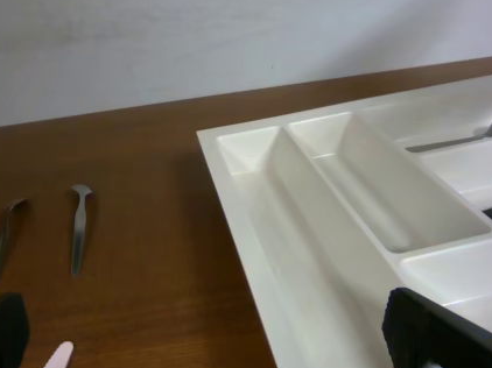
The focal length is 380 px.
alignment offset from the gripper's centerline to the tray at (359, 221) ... right by 10.9 cm; down by 7.6 cm
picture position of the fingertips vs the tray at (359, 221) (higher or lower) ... lower
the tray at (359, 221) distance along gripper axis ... 15.9 cm
